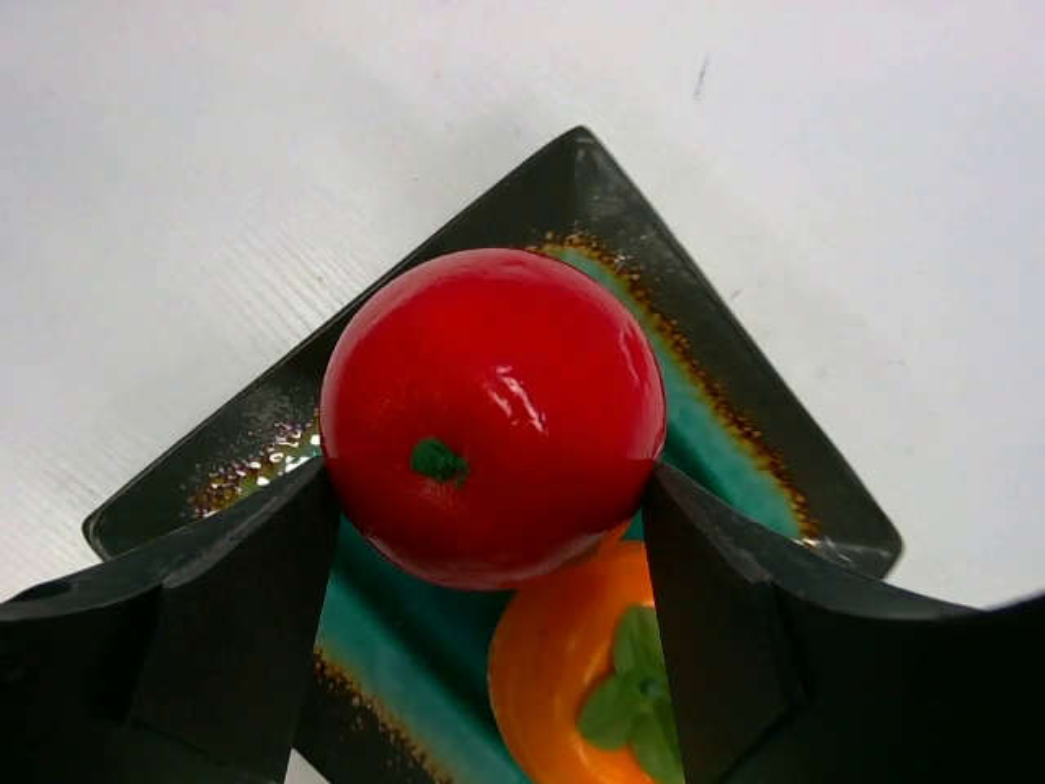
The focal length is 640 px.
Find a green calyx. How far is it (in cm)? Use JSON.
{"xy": [433, 458], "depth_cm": 11.7}
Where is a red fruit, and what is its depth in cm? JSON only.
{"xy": [495, 417], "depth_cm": 11.6}
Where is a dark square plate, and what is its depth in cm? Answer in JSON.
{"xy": [397, 711], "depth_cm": 21.1}
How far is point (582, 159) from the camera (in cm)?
22.1
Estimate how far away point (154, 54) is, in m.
0.21
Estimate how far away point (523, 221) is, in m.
0.22
